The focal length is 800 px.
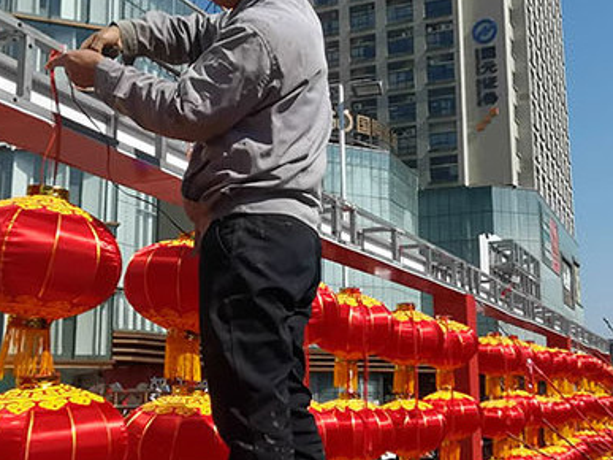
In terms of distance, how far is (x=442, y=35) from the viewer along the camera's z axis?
177ft

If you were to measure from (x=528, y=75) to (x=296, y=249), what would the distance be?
54.8m

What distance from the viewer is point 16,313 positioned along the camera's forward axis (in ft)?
8.99

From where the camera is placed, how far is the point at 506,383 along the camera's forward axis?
9.20 m

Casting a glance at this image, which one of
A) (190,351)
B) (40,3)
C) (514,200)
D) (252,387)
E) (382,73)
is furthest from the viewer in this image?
(382,73)

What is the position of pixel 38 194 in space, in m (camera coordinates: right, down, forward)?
(-0.95, -0.13, 2.85)

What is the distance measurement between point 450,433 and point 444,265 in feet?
6.27

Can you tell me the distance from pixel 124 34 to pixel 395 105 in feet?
177

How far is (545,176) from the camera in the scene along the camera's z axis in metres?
56.5

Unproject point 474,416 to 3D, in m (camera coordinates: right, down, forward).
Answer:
(1.45, 1.61, 6.86)

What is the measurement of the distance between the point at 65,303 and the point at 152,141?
3.87 ft

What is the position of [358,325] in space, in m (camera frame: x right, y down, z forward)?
(0.34, 0.63, 5.22)

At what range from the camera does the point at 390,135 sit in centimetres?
4815

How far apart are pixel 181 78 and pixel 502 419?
6.75m

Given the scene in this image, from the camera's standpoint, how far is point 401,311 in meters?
6.02

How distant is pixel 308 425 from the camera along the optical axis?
218 cm

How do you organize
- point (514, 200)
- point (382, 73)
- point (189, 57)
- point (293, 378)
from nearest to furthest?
point (293, 378) → point (189, 57) → point (514, 200) → point (382, 73)

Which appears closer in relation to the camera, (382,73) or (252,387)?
(252,387)

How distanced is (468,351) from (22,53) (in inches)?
189

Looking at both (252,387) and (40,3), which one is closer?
(252,387)

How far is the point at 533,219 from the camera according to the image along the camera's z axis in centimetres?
4651

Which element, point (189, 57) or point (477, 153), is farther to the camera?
point (477, 153)

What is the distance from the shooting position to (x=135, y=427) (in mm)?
3253
